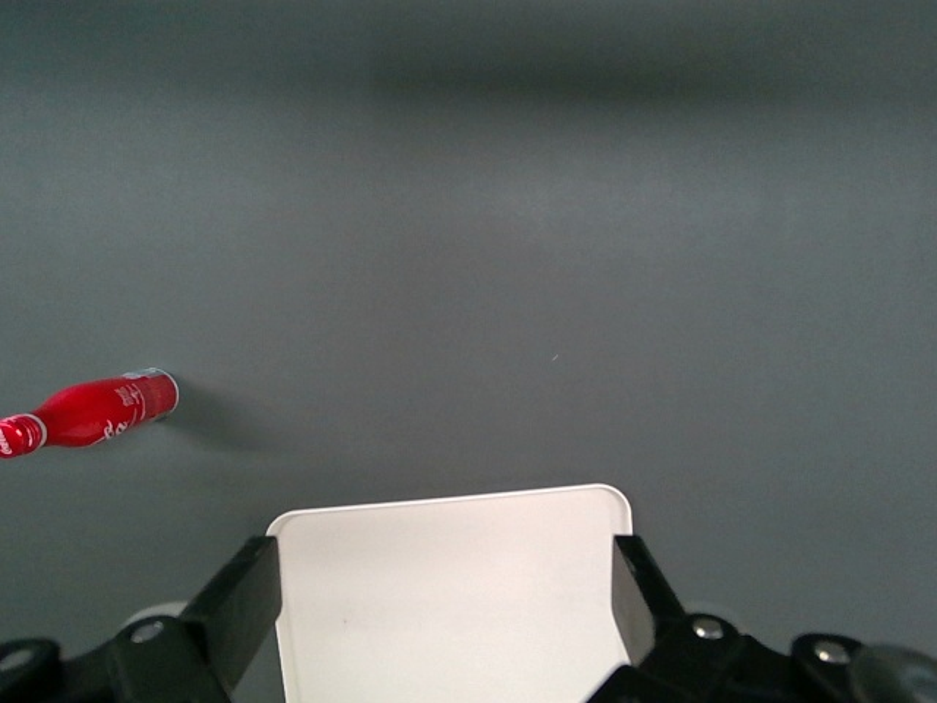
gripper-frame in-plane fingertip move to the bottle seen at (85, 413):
left 12.0 inches, then down 1.3 inches
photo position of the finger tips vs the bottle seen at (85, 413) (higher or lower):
lower
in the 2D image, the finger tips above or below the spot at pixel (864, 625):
above
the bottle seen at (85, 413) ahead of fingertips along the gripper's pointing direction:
11.5 inches
